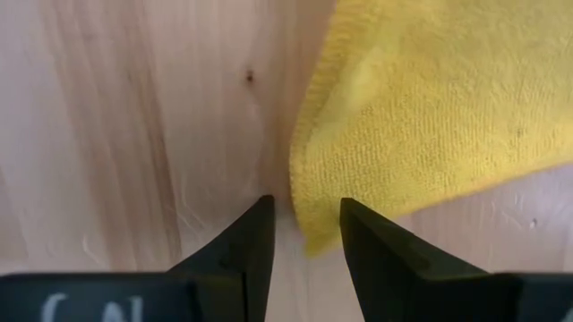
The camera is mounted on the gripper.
Query: What distance separates pixel (145, 251) from the camera?
Options: 9.2 cm | 4.8 cm | 33.6 cm | 17.6 cm
Result: 9.2 cm
Query: depth check: pixel (394, 167) beyond pixel (506, 228)?
Options: Yes | No
Result: No
Query: What's the z-distance of pixel (525, 61) from the camera?
Options: 10.0 cm | 14.6 cm | 6.9 cm
Result: 10.0 cm
Query: Guess how far pixel (432, 115) is from the lens.
Options: 21.4 cm | 10.2 cm
Result: 10.2 cm
Query: Tell me the distance from the viewpoint to pixel (39, 260).
Options: 4.1 cm | 5.9 cm | 8.5 cm | 2.9 cm
Result: 8.5 cm
Query: What depth would a depth sensor at the camera report for pixel (124, 203)?
Options: 33.0 cm | 8.7 cm | 64.4 cm | 16.9 cm
Result: 8.7 cm
